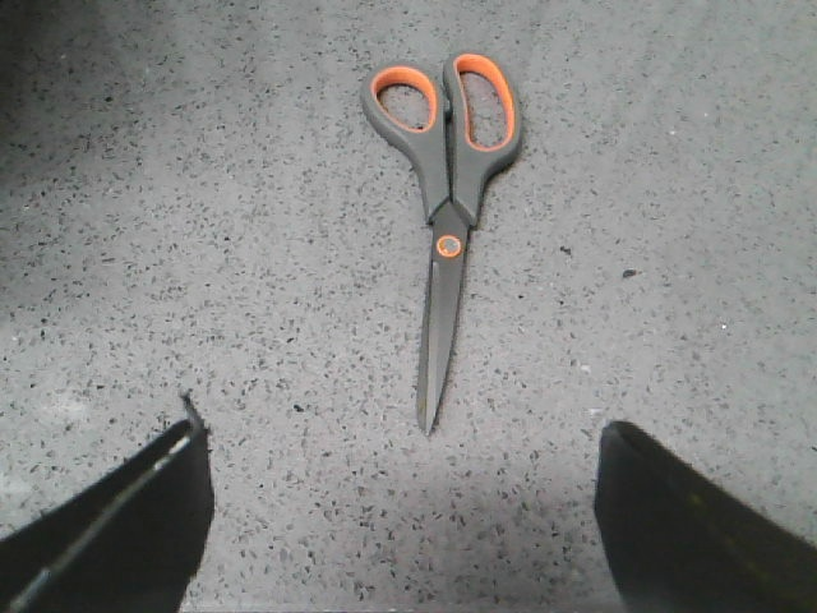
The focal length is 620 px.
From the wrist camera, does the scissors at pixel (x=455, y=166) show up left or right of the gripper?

right

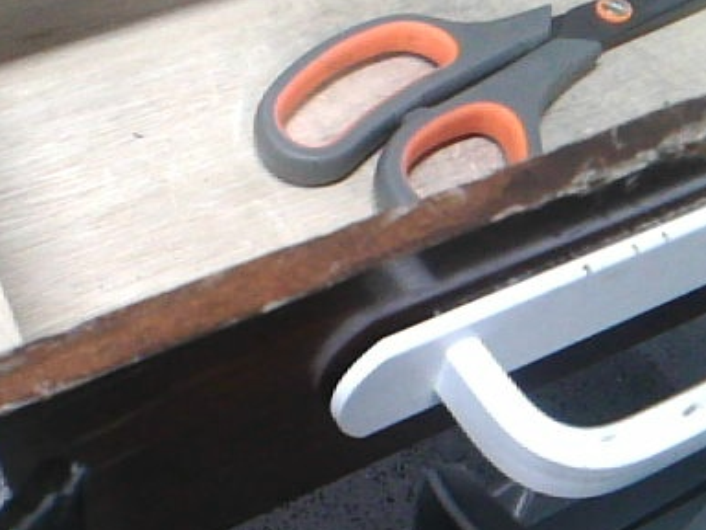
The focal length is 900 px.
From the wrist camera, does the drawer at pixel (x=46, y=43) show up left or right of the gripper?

left

